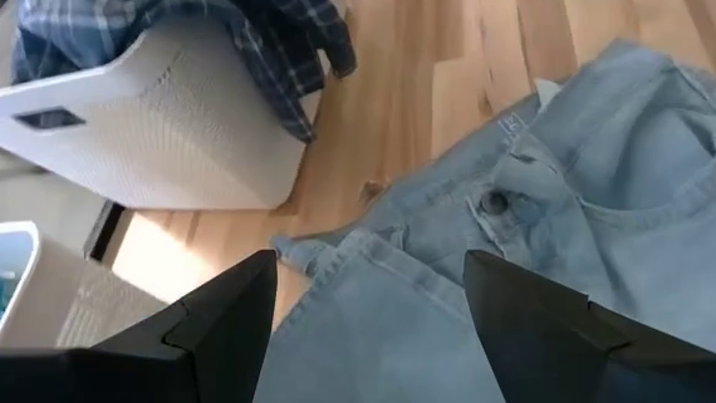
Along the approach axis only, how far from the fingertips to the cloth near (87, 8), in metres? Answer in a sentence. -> Counting only the direction the gripper points, the cloth near (87, 8) is ahead of the jaw tips by 0.183 metres.
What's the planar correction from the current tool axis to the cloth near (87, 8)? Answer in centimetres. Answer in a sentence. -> To line the gripper up with the cloth near (87, 8) in its own frame, it should move 17.0 centimetres left and 8.2 centimetres up.
